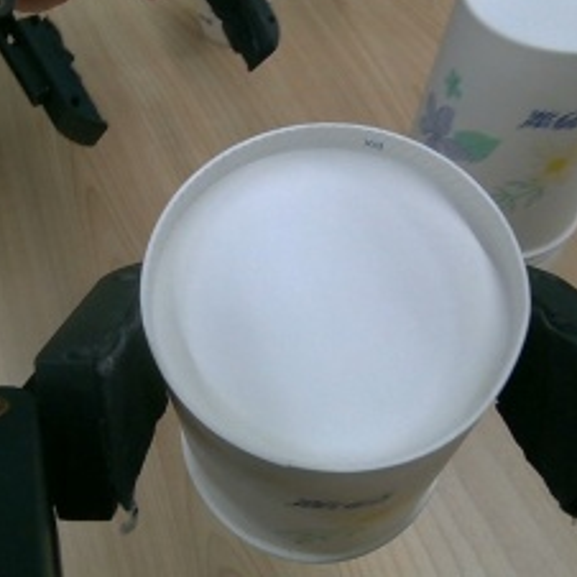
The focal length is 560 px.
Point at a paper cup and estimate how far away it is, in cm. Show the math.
Position in the image: (335, 284)
Edges: (157, 225), (468, 430)
Size in pixels = √((468 − 157)² + (430 − 225)²) = 372 px
True size ≈ 5.2 cm
Distance = focal length × true size ÷ size in pixels = 560 × 5.2 ÷ 372 = 7.8 cm
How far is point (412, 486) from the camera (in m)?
0.077
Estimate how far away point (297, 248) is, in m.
0.086
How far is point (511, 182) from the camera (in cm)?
16.8
